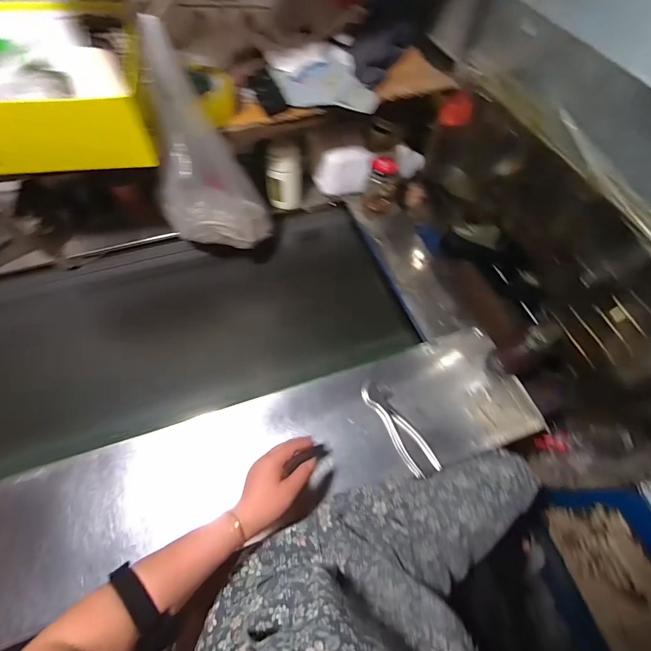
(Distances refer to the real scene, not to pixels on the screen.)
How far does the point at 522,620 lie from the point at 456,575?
0.846m

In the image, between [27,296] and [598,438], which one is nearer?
[27,296]

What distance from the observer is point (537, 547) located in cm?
106.3

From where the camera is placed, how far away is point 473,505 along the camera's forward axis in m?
0.517

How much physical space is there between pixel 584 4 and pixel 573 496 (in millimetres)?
1048

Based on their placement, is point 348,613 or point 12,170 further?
point 12,170

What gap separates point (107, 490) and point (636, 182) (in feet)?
3.068

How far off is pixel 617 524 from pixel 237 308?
3.394 feet

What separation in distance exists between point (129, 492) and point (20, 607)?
0.182 meters

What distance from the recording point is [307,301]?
89.9cm

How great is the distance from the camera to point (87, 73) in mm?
560

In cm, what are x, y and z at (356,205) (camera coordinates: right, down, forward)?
(8.6, -32.9, 92.9)

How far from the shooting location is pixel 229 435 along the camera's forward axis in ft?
1.992

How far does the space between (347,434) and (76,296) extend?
0.729 metres

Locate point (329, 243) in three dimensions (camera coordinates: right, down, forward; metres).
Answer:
(0.012, -0.217, 0.903)

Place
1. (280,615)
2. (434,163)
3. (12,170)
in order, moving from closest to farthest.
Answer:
(280,615)
(12,170)
(434,163)

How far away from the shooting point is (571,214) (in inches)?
26.83

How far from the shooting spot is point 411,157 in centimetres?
94.3

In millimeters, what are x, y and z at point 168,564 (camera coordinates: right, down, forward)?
(-179, 274, 388)

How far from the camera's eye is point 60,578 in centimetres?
49.4

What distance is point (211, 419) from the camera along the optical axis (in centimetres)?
60.6

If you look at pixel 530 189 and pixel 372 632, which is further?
pixel 530 189

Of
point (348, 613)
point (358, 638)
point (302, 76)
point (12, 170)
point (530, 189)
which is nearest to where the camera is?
point (358, 638)
